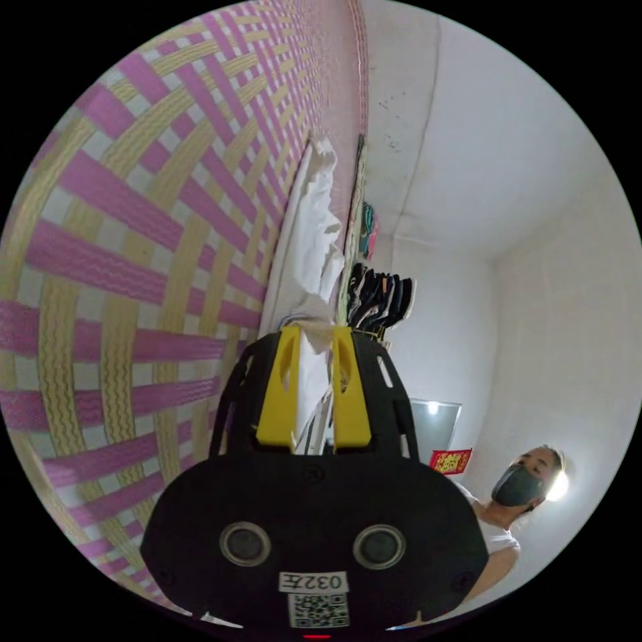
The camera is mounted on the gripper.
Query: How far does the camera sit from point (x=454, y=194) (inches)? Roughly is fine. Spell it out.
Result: Forty-eight inches
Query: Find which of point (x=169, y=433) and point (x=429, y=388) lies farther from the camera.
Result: Point (x=429, y=388)
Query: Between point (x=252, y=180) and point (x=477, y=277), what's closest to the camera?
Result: Point (x=252, y=180)
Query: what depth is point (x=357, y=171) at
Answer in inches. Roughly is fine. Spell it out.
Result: Thirty-seven inches
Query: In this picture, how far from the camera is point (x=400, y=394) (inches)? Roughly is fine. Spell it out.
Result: Three inches
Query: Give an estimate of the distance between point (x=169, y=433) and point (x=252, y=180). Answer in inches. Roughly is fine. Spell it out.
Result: Seven inches
